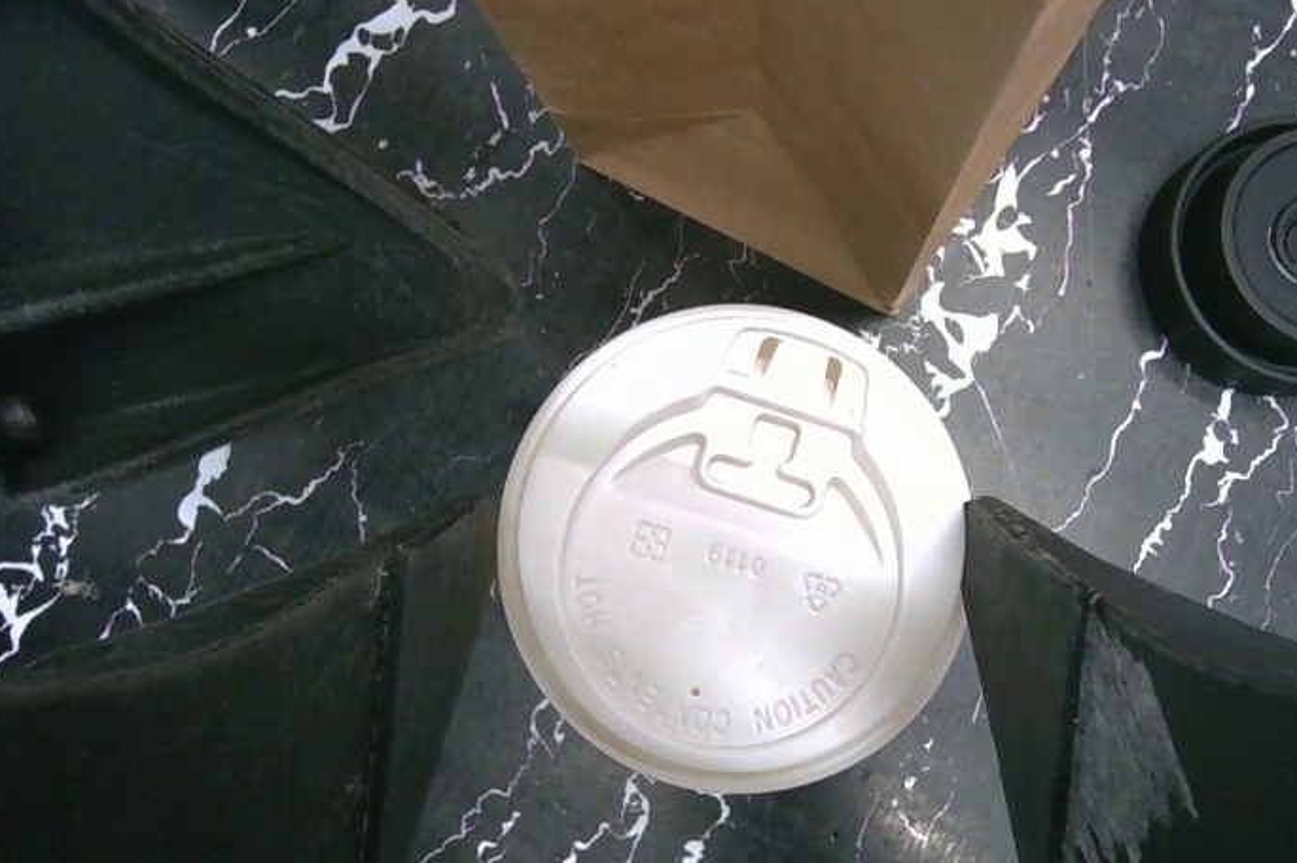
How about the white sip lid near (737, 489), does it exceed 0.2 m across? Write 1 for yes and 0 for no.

0

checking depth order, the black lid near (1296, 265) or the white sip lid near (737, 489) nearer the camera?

The white sip lid.

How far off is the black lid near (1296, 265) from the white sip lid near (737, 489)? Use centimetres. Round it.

20 cm.

